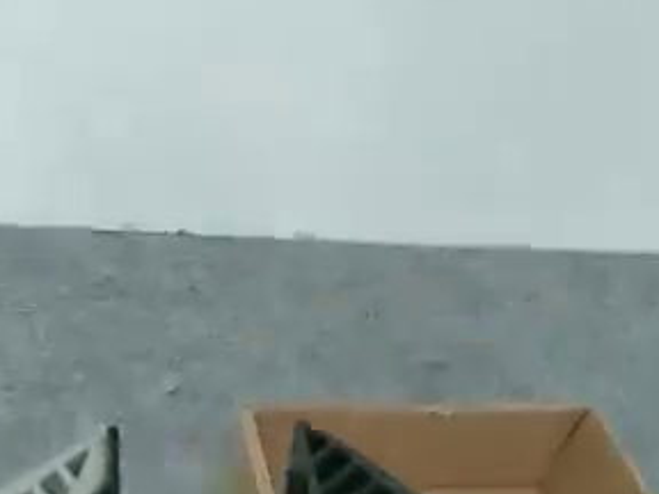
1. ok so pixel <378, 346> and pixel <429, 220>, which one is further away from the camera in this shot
Pixel <429, 220>.
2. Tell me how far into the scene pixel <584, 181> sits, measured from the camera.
65.9 cm.
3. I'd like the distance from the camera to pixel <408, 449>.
45.8 cm.
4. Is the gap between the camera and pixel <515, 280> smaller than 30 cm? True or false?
False.
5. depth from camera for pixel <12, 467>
42.0 cm.
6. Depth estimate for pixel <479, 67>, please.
58.5 cm.
